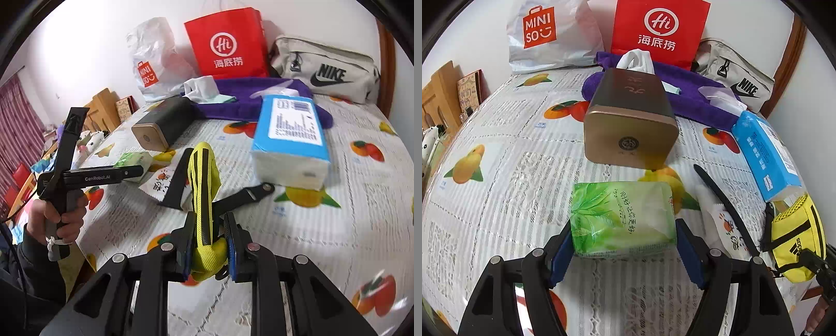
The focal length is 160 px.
Distance of the blue tissue pack at pixel (292, 137) from the lens? Tell me briefly. The depth is 0.157 metres.
is the point at (315, 190) behind the point at (97, 132) depth-wise
(Y/N) N.
Is the point at (344, 159) nearer to the camera than the point at (342, 211), or the other way round? Tell me briefly. the point at (342, 211)
If you measured from the camera, would the point at (172, 99) or the point at (337, 246) be closer? Tell me briefly. The point at (337, 246) is in front.
